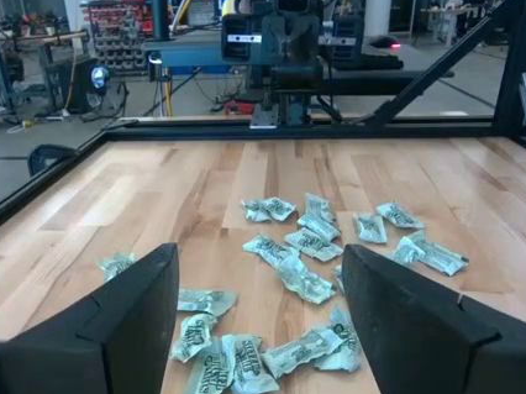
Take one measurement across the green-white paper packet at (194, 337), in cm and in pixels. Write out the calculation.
True size ≈ 2.0 cm
Edge pixels: (181, 332), (210, 343)
Size in the image = √((210 - 181)² + (343 - 332)²) = 31 px
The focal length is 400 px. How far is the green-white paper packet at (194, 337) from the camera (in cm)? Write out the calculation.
Depth = focal length × true size / size in the image = 400 × 2.0 / 31 = 25.8 cm
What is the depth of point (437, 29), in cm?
354.6
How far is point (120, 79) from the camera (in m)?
3.55
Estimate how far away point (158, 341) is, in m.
0.08
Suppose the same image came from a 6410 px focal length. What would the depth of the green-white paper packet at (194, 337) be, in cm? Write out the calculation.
Depth = focal length × true size / size in the image = 6410 × 2.0 / 31 = 413.5 cm
